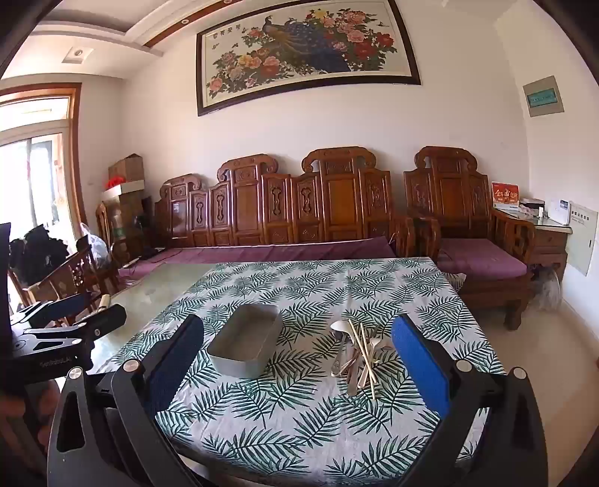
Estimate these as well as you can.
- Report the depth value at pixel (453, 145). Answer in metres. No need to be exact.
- 1.27 m.
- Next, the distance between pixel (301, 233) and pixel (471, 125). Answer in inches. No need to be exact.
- 63 in.
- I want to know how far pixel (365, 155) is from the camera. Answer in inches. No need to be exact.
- 56 in.
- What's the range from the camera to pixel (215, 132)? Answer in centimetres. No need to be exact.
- 166 cm.
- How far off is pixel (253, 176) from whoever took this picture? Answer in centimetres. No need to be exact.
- 166 cm.
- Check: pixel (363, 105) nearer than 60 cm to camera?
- No.
